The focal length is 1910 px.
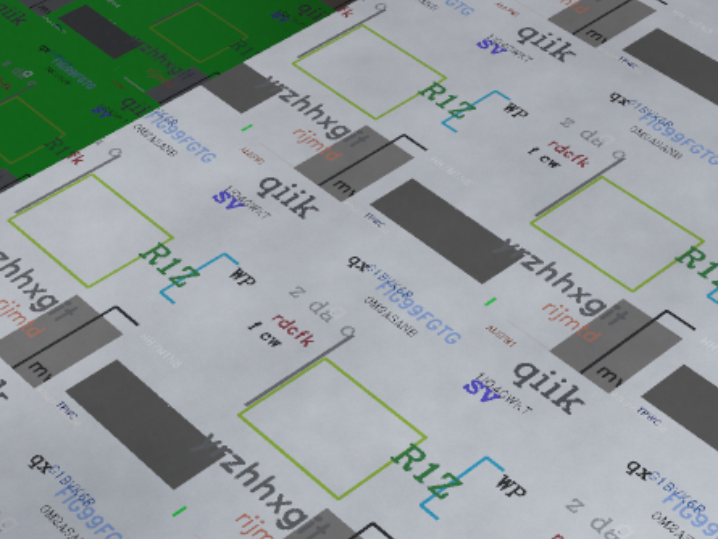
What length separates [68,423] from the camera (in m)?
0.779

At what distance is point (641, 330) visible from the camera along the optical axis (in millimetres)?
800

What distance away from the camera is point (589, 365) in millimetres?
786

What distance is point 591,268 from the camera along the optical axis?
0.829m

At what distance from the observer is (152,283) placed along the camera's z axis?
2.747ft

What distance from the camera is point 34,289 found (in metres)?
0.838

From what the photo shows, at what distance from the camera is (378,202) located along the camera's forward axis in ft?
2.851

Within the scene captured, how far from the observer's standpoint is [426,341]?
31.57 inches
